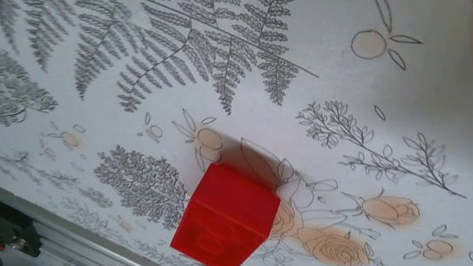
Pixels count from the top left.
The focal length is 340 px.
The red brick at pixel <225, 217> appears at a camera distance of 12.4 cm.
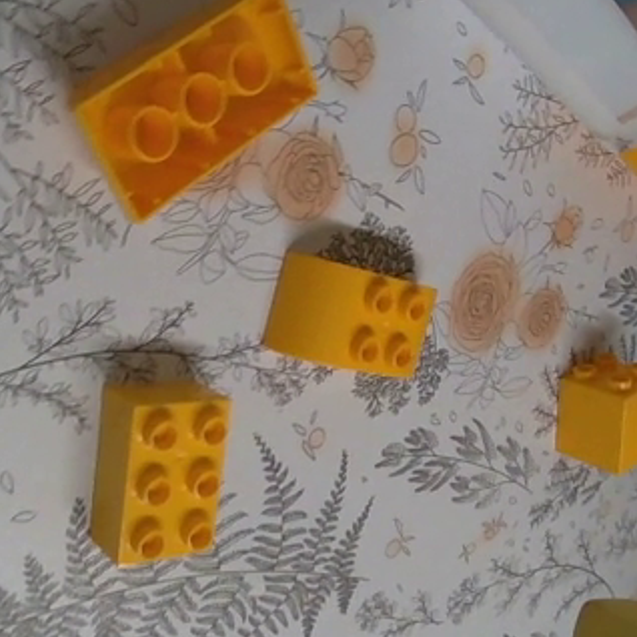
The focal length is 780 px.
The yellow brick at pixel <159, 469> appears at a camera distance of 21.5 cm.
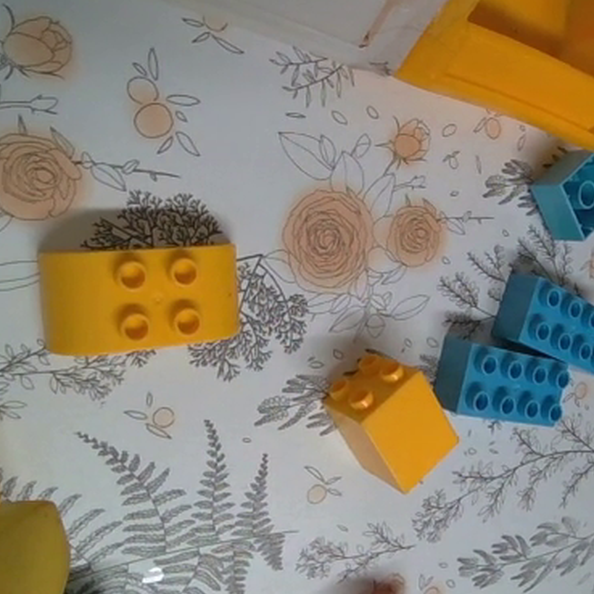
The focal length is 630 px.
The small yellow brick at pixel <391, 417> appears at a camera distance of 23.4 cm.
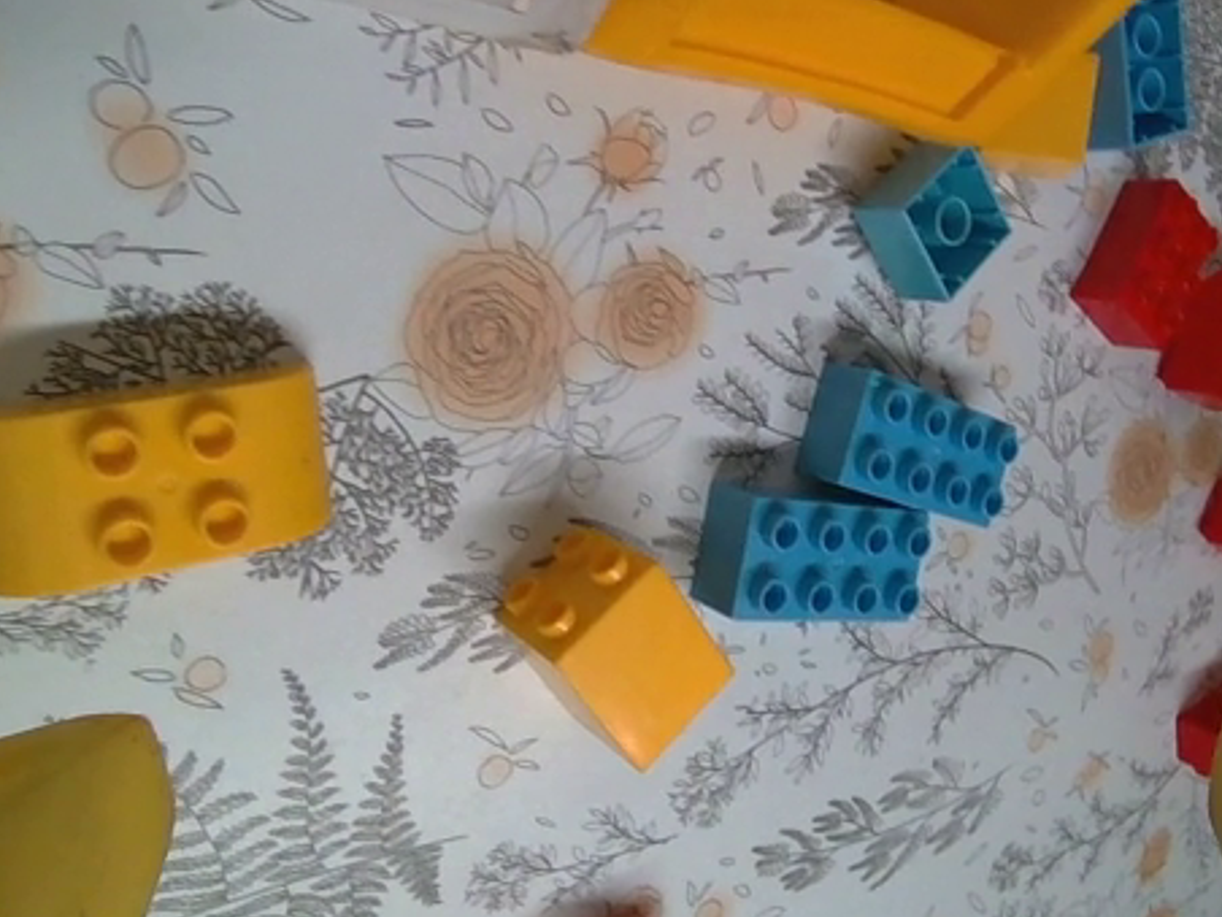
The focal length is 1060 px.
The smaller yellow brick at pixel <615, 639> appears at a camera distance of 22.7 cm.
